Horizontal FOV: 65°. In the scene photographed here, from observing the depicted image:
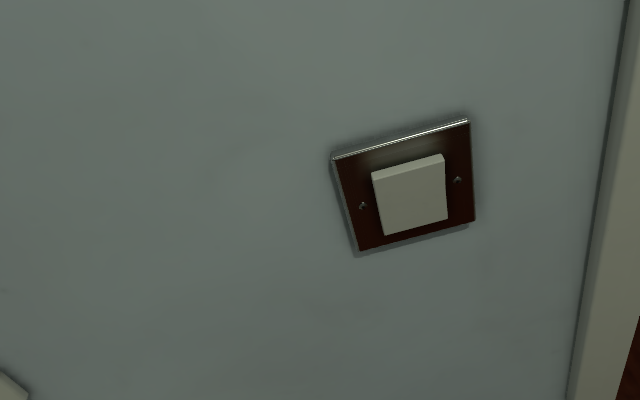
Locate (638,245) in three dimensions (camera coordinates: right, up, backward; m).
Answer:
(0.240, -0.034, -0.380)

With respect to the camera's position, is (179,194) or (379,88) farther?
(179,194)

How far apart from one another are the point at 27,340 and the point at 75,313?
0.049 metres

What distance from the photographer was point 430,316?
16.78 inches

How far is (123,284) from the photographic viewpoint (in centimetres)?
35.5

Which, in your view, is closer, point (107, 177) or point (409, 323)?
point (107, 177)

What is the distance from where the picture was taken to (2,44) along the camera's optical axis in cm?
24.2

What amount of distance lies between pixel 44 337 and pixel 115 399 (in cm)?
10.0

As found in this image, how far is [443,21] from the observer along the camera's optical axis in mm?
264

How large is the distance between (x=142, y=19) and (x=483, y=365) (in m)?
0.424

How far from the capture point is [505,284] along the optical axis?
1.351 feet

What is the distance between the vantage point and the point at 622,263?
39.1cm

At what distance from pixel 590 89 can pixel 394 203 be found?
0.135 meters

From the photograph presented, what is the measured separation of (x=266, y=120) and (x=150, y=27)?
0.252 feet

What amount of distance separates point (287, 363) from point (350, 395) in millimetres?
89

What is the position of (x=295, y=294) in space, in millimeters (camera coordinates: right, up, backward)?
(-19, -72, -386)

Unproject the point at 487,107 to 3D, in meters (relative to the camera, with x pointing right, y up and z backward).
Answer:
(0.100, 0.055, -0.301)

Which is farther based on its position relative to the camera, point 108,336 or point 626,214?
point 108,336

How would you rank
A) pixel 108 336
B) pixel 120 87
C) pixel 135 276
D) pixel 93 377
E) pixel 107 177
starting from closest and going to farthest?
1. pixel 120 87
2. pixel 107 177
3. pixel 135 276
4. pixel 108 336
5. pixel 93 377

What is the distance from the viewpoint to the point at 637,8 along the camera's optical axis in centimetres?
26.5

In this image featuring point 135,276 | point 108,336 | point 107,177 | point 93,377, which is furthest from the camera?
point 93,377

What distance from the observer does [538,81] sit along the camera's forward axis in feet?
0.965

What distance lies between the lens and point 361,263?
37.3 cm
